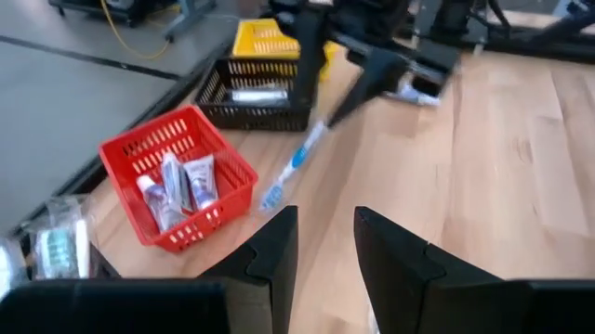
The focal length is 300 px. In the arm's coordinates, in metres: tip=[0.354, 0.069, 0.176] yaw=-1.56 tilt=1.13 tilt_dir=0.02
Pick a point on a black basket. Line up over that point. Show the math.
Black basket: pixel (236, 73)
Going straight down, the gripper lands: below the image
Error right in the image ≈ -0.107 m
Error up in the image ≈ 0.349 m
Image right, in the arm's axes = (cos(yaw), sin(yaw)) = (cos(-1.56), sin(-1.56)) = (0.011, -1.000)
Image up, in the arm's axes = (-sin(yaw), cos(yaw)) = (1.000, 0.011)
Move = error right × image right + error up × image up = -0.107 × (0.011, -1.000) + 0.349 × (1.000, 0.011) = (0.348, 0.111) m
Goal = tip + move = (0.354, 0.069) + (0.348, 0.111) = (0.702, 0.180) m
Length of the move = √(0.348² + 0.111²) = 0.365 m
Already lined up (within 0.02 m)? 0.365 ≥ 0.02, so no
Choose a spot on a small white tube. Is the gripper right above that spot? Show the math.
Small white tube: pixel (199, 168)
Going straight down, the gripper lands: below the image
Error right in the image ≈ -0.129 m
Error up in the image ≈ 0.178 m
Image right, in the arm's axes = (cos(yaw), sin(yaw)) = (cos(-1.56), sin(-1.56)) = (0.011, -1.000)
Image up, in the arm's axes = (-sin(yaw), cos(yaw)) = (1.000, 0.011)
Move = error right × image right + error up × image up = -0.129 × (0.011, -1.000) + 0.178 × (1.000, 0.011) = (0.177, 0.131) m
Goal = tip + move = (0.354, 0.069) + (0.177, 0.131) = (0.531, 0.200) m
Length of the move = √(0.177² + 0.131²) = 0.220 m
Lined up (within 0.02 m)? 0.220 ≥ 0.02, so no
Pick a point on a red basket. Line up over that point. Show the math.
Red basket: pixel (180, 133)
Going straight down, the gripper lands: below the image
Error right in the image ≈ -0.159 m
Error up in the image ≈ 0.225 m
Image right, in the arm's axes = (cos(yaw), sin(yaw)) = (cos(-1.56), sin(-1.56)) = (0.011, -1.000)
Image up, in the arm's axes = (-sin(yaw), cos(yaw)) = (1.000, 0.011)
Move = error right × image right + error up × image up = -0.159 × (0.011, -1.000) + 0.225 × (1.000, 0.011) = (0.223, 0.161) m
Goal = tip + move = (0.354, 0.069) + (0.223, 0.161) = (0.577, 0.230) m
Length of the move = √(0.223² + 0.161²) = 0.275 m
Already lined up (within 0.02 m)? 0.275 ≥ 0.02, so no
